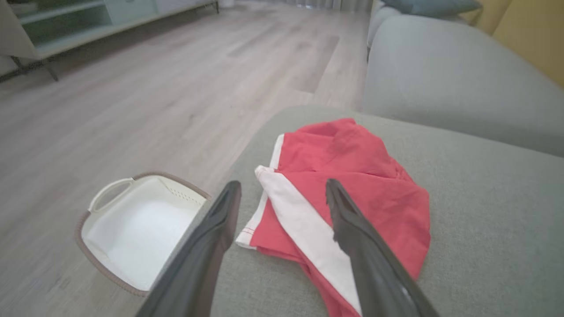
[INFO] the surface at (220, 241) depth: 7.8cm
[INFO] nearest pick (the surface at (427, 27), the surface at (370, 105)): The surface at (370, 105)
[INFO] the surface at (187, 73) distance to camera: 132.8cm
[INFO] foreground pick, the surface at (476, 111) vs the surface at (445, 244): The surface at (445, 244)
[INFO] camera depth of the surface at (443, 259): 20.5cm
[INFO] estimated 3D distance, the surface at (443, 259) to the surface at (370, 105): 60.4cm
